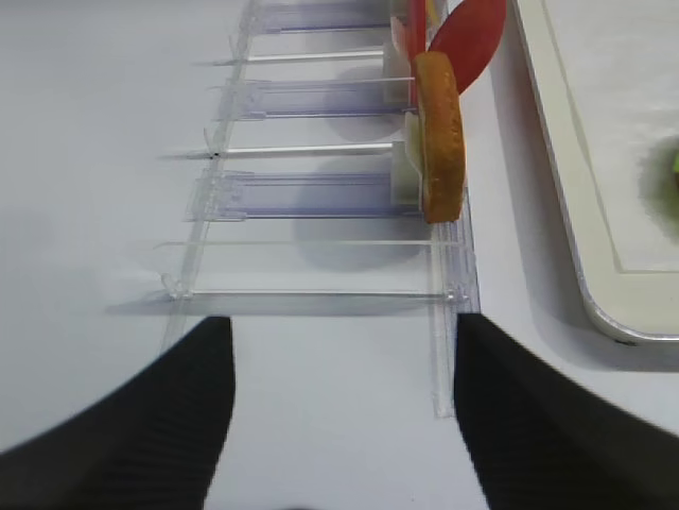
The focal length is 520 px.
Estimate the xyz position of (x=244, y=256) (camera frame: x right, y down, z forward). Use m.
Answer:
(-0.062, 0.017, 0.335)

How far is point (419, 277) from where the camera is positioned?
31.6 cm

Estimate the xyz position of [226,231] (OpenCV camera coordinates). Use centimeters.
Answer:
(-7.7, 0.0, 34.8)

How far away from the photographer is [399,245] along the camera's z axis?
331 millimetres

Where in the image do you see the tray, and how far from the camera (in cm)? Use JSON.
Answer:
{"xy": [594, 267], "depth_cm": 30.8}

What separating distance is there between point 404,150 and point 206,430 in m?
0.232

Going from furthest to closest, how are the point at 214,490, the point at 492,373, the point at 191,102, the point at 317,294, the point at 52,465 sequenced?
the point at 191,102 > the point at 317,294 > the point at 214,490 > the point at 492,373 > the point at 52,465

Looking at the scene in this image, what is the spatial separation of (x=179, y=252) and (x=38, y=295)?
0.090 m

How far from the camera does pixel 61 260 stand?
0.345 metres

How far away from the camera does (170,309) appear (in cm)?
31.7

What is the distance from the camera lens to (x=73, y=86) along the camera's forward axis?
1.479ft

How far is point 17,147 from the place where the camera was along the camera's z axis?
1.355ft

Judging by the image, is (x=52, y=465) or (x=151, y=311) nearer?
(x=52, y=465)

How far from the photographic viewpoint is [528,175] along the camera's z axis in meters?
0.356

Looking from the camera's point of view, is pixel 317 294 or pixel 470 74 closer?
pixel 317 294

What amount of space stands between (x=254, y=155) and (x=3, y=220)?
18.1cm

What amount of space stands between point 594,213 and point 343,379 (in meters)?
0.190

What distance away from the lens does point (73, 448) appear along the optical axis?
0.067 meters
